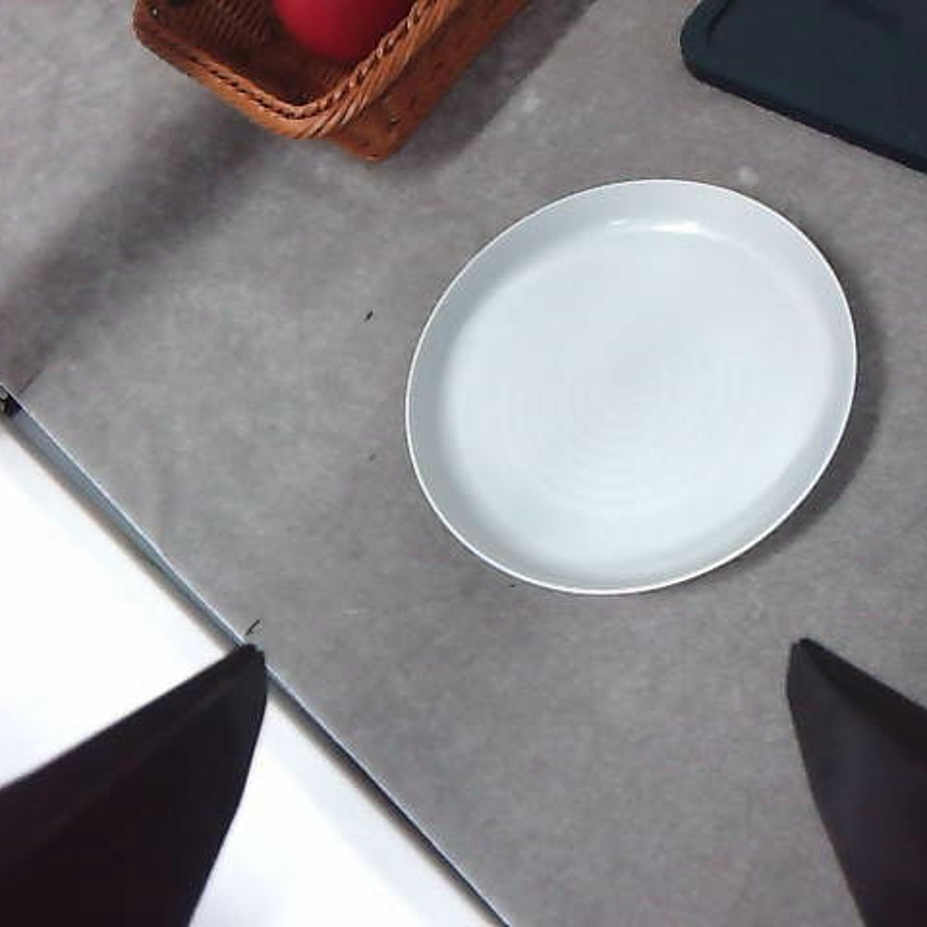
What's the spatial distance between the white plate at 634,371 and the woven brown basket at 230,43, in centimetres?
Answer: That's roughly 33.7 cm.
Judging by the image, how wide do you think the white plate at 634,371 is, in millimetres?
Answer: Best guess: 183 mm.
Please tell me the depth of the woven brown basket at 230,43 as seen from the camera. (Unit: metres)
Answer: Looks like 0.515 m.
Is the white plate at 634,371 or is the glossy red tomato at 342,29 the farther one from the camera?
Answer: The glossy red tomato is further away.
